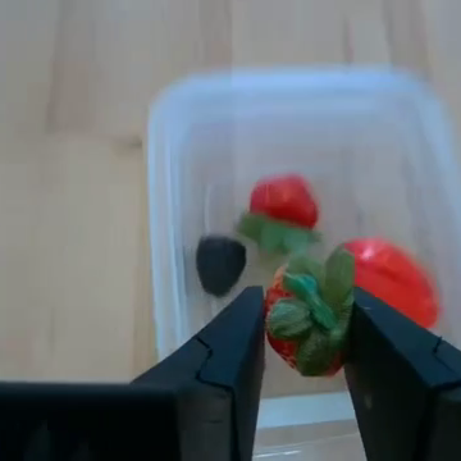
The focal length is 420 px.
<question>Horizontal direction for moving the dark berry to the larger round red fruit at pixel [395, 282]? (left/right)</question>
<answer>right</answer>
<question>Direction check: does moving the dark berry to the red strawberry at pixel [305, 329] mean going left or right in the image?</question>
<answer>right</answer>
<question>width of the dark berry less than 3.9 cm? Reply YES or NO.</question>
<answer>YES.</answer>
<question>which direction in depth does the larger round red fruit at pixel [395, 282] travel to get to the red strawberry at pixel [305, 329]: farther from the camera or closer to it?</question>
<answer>closer</answer>
